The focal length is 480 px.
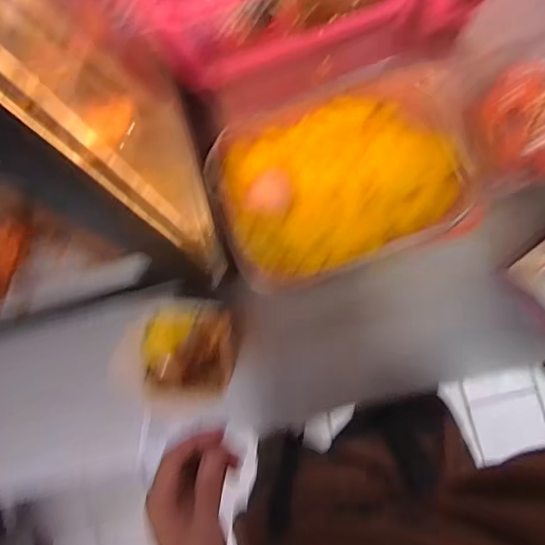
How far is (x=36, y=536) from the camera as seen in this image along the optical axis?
1.78 meters

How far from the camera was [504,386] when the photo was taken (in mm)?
1426

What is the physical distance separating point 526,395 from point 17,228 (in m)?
1.43

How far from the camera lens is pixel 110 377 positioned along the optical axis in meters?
1.82

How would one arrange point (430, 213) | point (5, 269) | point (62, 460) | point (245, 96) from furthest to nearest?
point (62, 460) → point (245, 96) → point (430, 213) → point (5, 269)

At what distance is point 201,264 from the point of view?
0.52m

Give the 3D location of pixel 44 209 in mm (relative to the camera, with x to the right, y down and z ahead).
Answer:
(-237, -66, 504)

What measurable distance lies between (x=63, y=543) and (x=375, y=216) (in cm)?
185.5

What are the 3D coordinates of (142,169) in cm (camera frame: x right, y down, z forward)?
(-13.6, -10.8, 50.2)

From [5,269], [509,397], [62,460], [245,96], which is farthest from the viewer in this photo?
[62,460]

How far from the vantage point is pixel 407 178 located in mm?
558

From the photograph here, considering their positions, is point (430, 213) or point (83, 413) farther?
point (83, 413)

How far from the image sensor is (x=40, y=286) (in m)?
0.54

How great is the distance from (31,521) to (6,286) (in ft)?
5.36

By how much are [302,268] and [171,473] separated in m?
0.30

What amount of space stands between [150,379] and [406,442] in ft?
1.06

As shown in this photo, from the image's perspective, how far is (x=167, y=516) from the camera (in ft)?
1.30

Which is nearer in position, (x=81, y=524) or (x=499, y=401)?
(x=499, y=401)

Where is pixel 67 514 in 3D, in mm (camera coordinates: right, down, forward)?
(-759, 894, 1824)

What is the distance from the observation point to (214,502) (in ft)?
1.28

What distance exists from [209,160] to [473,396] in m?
1.21

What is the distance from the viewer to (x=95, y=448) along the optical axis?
190.1 cm

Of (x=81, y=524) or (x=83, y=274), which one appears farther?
(x=81, y=524)
